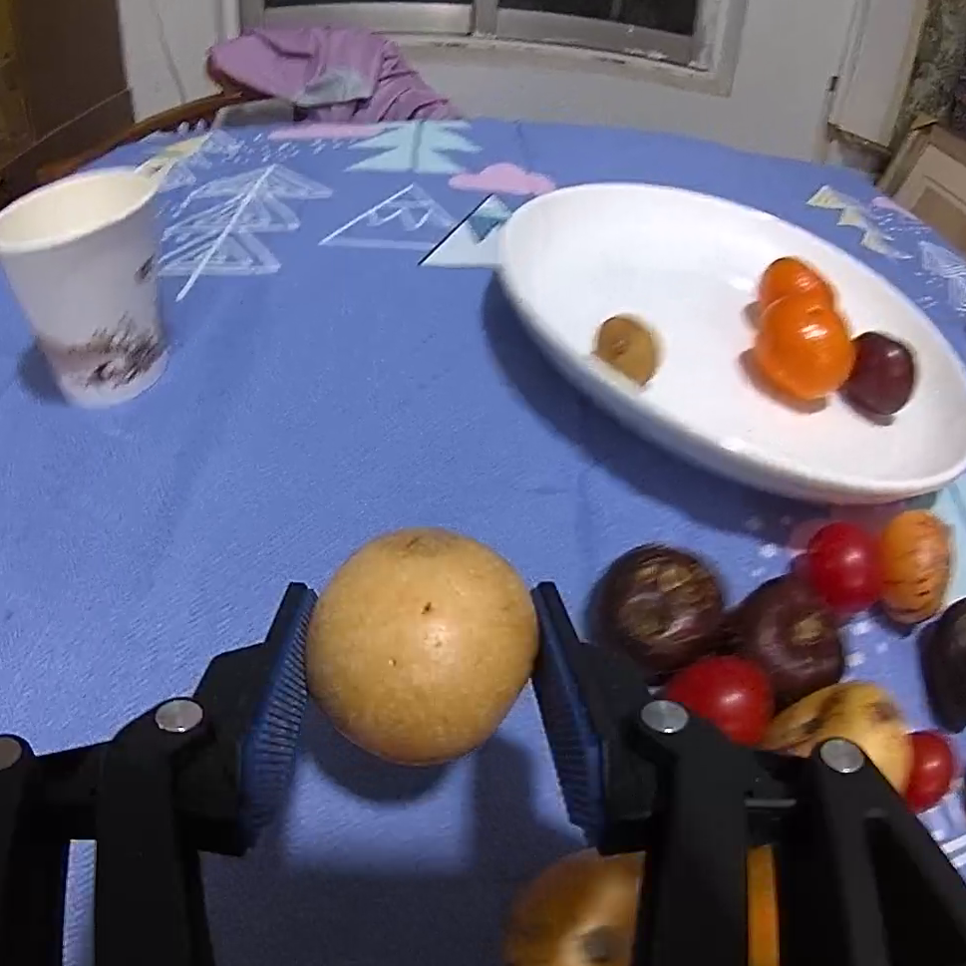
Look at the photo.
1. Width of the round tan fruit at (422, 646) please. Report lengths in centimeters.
3.9 cm
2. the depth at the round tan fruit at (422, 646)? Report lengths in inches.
3.7 in
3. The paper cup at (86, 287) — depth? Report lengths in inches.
7.7 in
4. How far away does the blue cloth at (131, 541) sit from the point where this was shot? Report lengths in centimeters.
18.7 cm
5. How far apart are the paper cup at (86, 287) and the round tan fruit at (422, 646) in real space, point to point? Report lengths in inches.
7.2 in
